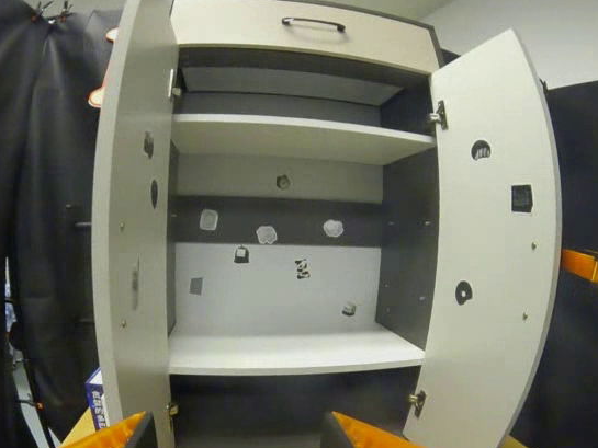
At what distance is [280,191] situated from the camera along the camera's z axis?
79.5cm

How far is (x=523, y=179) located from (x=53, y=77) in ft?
3.481

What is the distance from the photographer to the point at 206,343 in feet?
1.965

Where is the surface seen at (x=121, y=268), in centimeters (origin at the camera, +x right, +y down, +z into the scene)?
(-14.6, 4.0, 26.0)

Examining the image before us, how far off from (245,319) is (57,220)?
54.6 cm

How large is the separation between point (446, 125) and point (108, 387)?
2.047ft

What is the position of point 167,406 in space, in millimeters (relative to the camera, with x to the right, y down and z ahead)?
(-182, 297, 412)

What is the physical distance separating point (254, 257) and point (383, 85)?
52.0 cm

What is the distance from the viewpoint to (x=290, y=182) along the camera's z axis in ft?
2.630

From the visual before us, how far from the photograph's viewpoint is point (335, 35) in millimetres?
539

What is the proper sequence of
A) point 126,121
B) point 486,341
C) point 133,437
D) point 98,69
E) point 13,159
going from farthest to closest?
point 98,69 > point 13,159 > point 486,341 > point 126,121 > point 133,437

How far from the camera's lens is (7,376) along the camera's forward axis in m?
0.542

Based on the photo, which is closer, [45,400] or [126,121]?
[126,121]

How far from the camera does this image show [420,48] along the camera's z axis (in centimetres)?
56.9

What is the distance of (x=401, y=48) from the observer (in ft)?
1.843

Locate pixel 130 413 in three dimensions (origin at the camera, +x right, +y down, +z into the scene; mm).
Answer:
(-143, 187, 238)

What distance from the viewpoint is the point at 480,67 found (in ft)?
1.431

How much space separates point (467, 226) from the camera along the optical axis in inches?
19.56

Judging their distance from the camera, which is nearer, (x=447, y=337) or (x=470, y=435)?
(x=470, y=435)

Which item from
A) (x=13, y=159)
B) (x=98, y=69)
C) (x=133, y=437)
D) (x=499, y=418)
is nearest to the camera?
(x=133, y=437)

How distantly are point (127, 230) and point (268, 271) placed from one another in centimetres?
51.5

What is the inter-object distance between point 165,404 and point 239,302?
14.53 inches

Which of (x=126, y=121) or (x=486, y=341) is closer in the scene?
(x=126, y=121)
